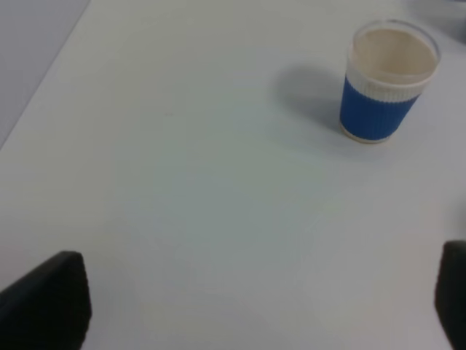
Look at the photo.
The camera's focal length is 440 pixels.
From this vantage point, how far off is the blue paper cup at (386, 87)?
350 millimetres

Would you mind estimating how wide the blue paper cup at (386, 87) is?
62 millimetres

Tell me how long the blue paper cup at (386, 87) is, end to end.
107 millimetres

